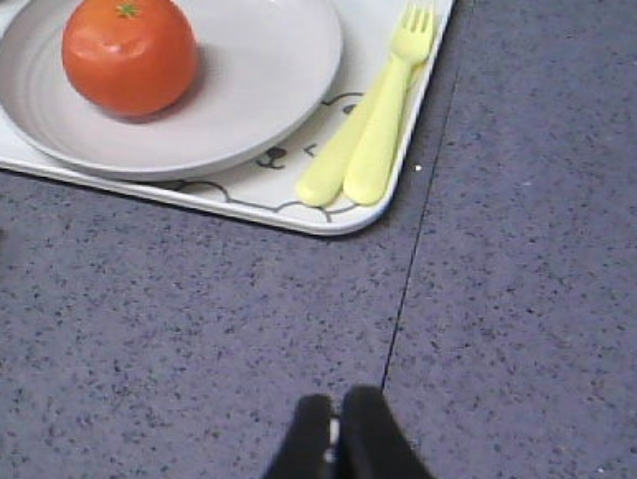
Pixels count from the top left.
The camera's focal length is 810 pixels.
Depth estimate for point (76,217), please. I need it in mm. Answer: I'd estimate 430 millimeters.
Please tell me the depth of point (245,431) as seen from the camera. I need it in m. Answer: Maybe 0.353 meters.
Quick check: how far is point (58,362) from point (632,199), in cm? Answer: Approximately 30.2 centimeters.
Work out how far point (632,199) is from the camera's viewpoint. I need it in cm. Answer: I'd estimate 43.1 centimeters.
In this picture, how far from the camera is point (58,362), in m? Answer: I'd estimate 0.376 meters.
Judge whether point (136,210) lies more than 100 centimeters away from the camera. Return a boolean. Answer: false
